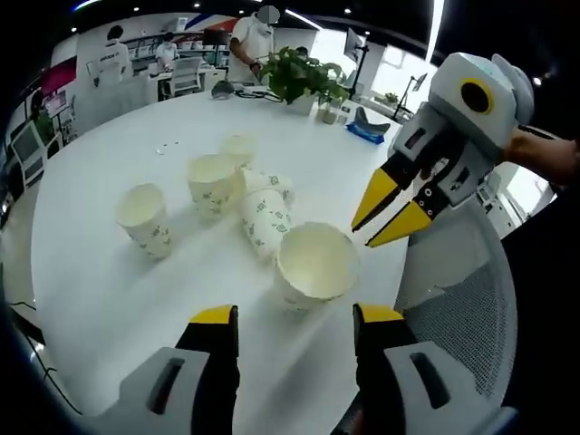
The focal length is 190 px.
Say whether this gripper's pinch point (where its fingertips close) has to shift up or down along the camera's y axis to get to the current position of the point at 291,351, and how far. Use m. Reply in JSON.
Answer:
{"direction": "down", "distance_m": 0.102}

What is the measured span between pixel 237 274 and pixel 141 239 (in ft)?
0.426

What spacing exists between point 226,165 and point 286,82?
0.625 metres

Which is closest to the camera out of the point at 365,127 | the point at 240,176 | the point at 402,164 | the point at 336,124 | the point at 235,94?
the point at 402,164

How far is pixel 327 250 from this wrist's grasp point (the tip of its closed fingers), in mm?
66

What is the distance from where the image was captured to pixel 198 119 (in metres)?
0.552

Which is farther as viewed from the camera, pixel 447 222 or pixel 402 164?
pixel 447 222

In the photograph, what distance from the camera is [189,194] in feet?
1.005

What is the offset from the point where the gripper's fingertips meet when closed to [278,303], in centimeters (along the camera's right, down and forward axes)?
(-1.6, 5.5, 9.4)

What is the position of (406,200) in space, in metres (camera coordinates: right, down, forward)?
(0.310, -0.045, 0.464)

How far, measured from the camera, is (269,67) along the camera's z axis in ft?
2.010

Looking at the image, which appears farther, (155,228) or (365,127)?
(365,127)

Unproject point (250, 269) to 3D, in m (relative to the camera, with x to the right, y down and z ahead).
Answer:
(-0.057, 0.069, 0.242)

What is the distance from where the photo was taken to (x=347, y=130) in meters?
0.760

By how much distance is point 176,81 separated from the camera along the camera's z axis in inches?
69.94

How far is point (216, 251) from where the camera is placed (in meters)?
0.246

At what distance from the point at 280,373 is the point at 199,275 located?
15.5cm

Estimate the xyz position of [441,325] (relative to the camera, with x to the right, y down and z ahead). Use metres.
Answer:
(0.241, 0.177, 0.204)

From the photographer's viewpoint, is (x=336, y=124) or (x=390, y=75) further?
(x=390, y=75)

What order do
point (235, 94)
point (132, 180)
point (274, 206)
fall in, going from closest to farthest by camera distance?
point (274, 206), point (132, 180), point (235, 94)

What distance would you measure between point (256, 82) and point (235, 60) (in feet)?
0.918

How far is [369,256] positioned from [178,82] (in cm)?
302.7

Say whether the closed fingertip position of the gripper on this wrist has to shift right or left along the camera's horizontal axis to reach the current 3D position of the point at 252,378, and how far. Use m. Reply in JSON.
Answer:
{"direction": "left", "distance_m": 0.042}

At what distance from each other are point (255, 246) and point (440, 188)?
206mm

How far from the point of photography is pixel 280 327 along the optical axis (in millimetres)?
198

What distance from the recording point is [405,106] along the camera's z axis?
2216 mm

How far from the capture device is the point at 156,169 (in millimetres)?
331
